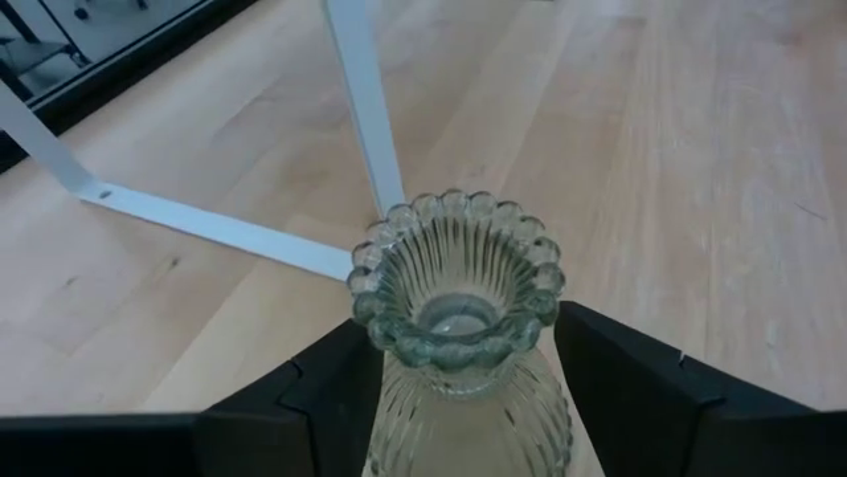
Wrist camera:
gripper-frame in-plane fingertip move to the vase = 0.003 meters to the left, 0.012 meters up
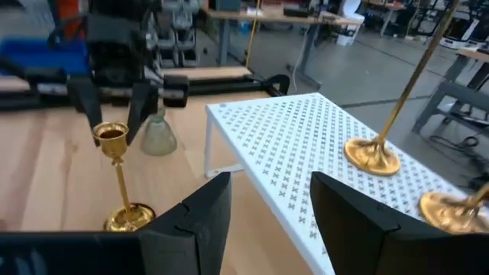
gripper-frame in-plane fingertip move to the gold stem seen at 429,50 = 0.166 meters to the right, 0.053 meters up
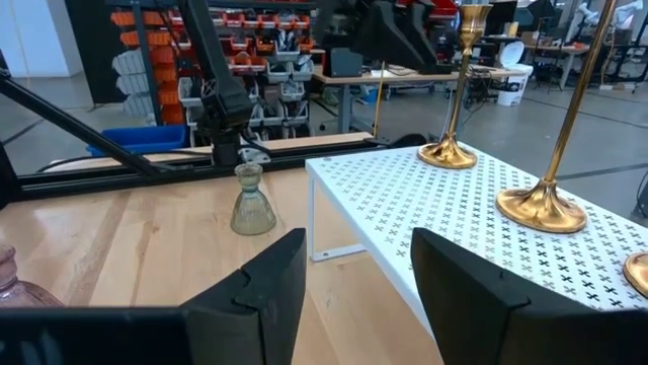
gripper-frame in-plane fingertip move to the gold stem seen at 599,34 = 0.173 meters to the right, 0.072 meters up
